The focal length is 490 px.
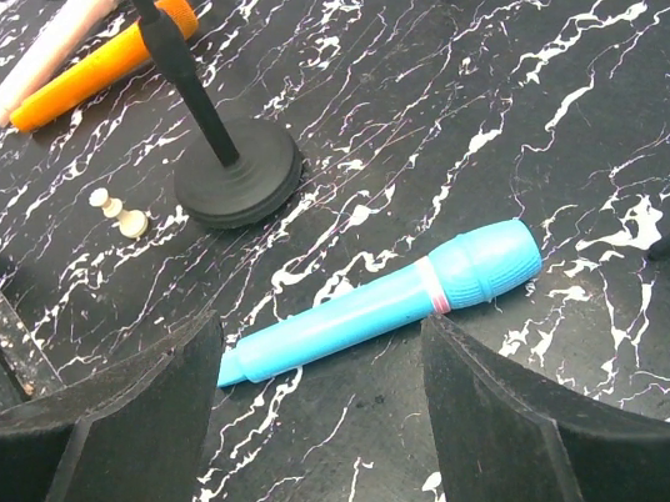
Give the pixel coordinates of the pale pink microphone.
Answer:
(46, 56)

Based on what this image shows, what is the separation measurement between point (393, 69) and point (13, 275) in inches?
16.01

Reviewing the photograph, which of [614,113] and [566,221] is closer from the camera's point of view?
[566,221]

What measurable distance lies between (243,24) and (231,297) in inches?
12.51

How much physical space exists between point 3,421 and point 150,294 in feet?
1.156

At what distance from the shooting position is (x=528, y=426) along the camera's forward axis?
0.072m

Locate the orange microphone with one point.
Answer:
(105, 68)

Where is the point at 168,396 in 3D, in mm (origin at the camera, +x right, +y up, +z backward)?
(-33, -29, -97)

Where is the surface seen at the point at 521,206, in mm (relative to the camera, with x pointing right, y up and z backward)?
(131, 31, -346)

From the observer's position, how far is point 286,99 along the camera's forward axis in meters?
0.458

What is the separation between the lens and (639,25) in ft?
1.262

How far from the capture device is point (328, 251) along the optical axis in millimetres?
373

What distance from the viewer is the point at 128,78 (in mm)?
544

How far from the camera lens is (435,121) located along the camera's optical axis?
0.399m

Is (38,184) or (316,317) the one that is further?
(38,184)

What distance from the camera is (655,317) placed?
0.291 meters

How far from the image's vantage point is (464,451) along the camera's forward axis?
10.3cm

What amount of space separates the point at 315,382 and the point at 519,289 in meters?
0.148

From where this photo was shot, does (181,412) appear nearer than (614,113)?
Yes
